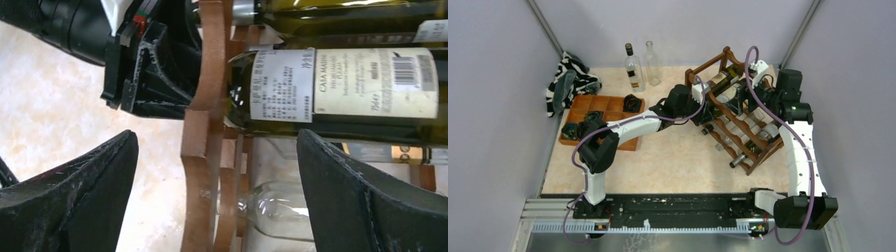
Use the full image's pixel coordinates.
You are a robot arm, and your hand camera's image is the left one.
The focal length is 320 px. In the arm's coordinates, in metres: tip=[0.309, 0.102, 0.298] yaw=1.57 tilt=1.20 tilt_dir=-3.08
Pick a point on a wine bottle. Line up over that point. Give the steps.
Wine bottle: pixel (378, 97)
Going straight down, the gripper lands at: (254, 178)
Gap right in the picture ≈ 0.100 m
Gap up in the picture ≈ 0.039 m
Picture right, in the arm's axes = (cos(yaw), sin(yaw)) = (cos(1.57), sin(1.57)) = (0.001, 1.000)
Picture up, in the arm's axes = (-sin(yaw), cos(yaw)) = (-1.000, 0.001)
Move = gap right × picture right + gap up × picture up = 0.100 × (0.001, 1.000) + 0.039 × (-1.000, 0.001) = (-0.039, 0.100) m
Target = tip + move = (0.309, 0.102) + (-0.039, 0.100) = (0.270, 0.202) m
Distance to move = √((-0.039)² + 0.100²) = 0.107 m
Lined up to begin with (within 0.02 m)? 0.107 ≥ 0.02, so no
